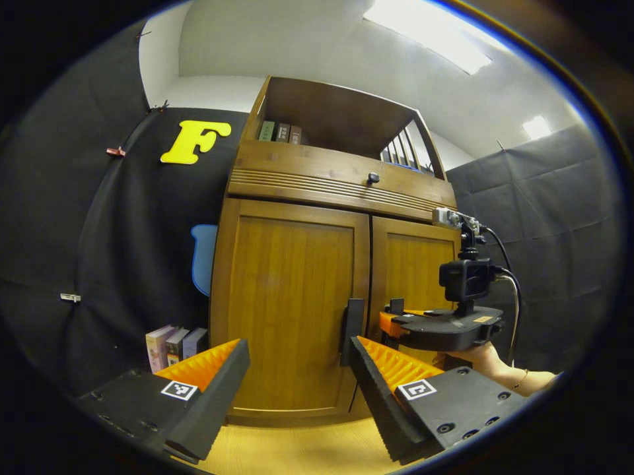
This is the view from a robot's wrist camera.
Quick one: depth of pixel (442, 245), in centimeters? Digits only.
43.8
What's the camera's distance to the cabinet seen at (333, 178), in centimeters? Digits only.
40.3
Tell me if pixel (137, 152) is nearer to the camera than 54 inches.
Yes
